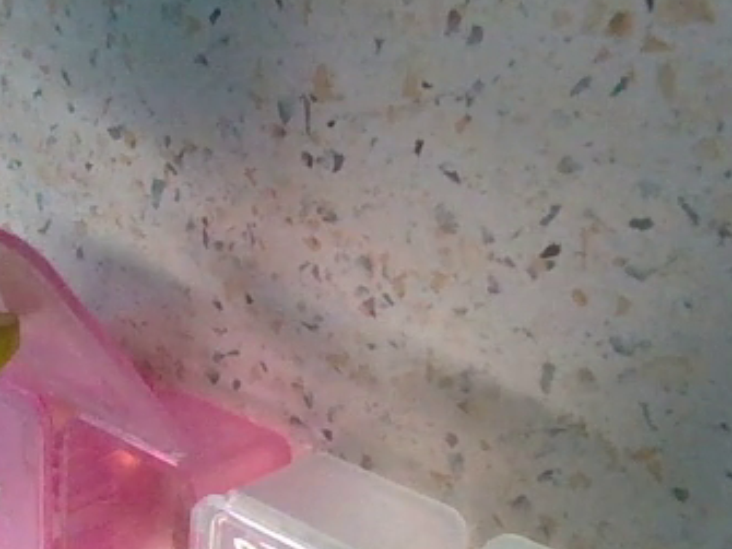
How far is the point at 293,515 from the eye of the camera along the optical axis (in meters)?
0.10

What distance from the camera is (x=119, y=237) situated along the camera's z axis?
0.14m

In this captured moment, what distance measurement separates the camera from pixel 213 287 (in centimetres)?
12.7

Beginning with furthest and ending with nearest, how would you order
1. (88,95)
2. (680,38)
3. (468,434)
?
1. (88,95)
2. (468,434)
3. (680,38)

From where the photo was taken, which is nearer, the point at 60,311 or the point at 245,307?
the point at 60,311

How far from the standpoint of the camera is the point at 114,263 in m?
0.14

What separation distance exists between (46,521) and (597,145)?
0.09m

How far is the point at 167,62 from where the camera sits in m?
0.12

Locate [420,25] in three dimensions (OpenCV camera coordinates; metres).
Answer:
(0.006, -0.029, 0.102)

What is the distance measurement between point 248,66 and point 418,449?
56mm

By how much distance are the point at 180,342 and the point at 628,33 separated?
79 mm

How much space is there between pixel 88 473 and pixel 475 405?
5.6 centimetres

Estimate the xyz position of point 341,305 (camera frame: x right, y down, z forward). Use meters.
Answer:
(-0.003, 0.004, 0.114)

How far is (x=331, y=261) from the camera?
11.4 centimetres

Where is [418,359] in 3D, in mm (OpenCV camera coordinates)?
(7, 11, 109)

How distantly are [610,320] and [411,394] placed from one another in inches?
1.12

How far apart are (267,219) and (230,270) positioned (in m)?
0.01

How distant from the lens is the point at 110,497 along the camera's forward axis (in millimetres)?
122

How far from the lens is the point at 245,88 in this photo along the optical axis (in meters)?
0.12

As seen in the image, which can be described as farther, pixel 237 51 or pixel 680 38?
pixel 237 51

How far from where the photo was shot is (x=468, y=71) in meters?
0.10

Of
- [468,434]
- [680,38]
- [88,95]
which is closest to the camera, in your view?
[680,38]

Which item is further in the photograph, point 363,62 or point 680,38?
point 363,62
